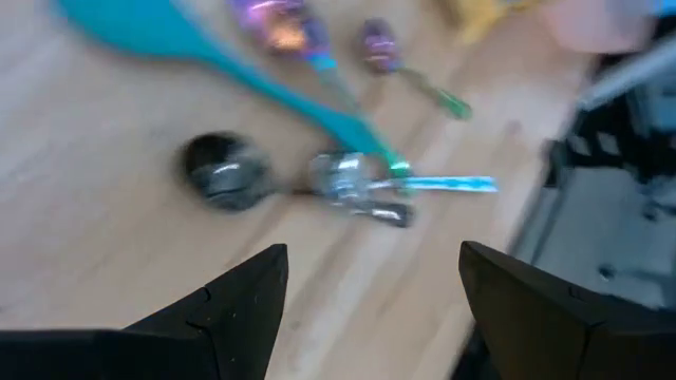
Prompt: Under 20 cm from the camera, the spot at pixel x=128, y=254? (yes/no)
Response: Yes

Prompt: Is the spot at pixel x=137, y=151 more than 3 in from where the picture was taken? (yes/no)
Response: Yes

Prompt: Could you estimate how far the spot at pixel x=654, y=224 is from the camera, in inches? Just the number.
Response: 120.7

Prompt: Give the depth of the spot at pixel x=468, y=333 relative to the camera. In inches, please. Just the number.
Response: 12.5

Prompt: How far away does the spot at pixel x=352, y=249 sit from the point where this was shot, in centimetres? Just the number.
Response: 23.2

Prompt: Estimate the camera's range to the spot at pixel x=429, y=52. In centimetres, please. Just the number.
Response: 26.9

